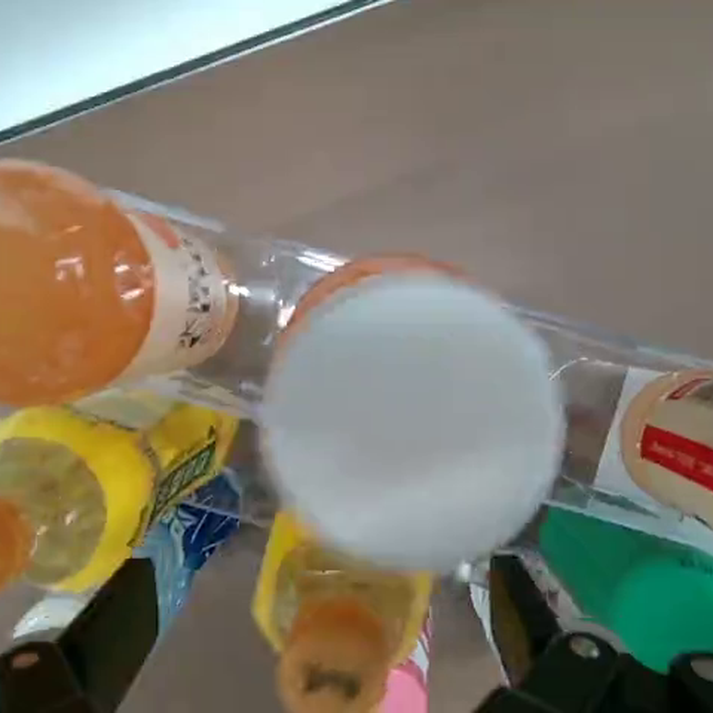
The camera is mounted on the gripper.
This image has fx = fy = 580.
Along the gripper's pointing direction, would the yellow drink near (330, 617) lie beyond a 2 cm advance?
=> no
Using the camera on the wrist, should the hand be nudged up or down to point right at the yellow drink near (330, 617)?
=> Nudge it down.
